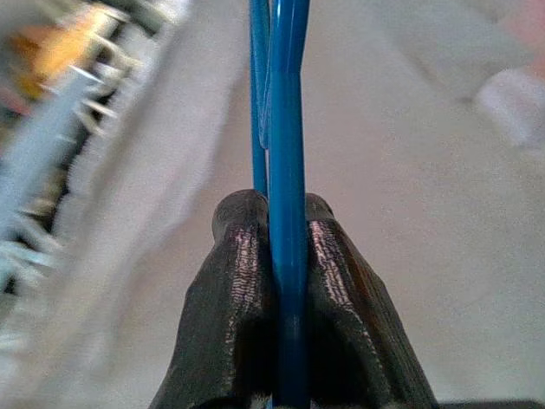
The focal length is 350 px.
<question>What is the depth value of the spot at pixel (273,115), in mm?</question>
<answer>72 millimeters</answer>
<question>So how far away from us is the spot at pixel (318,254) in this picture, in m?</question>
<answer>0.067 meters</answer>
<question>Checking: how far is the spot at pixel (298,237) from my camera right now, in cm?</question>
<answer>6.8 centimeters</answer>
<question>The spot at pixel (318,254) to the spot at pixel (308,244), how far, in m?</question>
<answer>0.004 meters</answer>
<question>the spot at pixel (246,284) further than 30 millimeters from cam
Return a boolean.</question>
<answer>true</answer>
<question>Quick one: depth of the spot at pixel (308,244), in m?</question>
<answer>0.070 meters</answer>
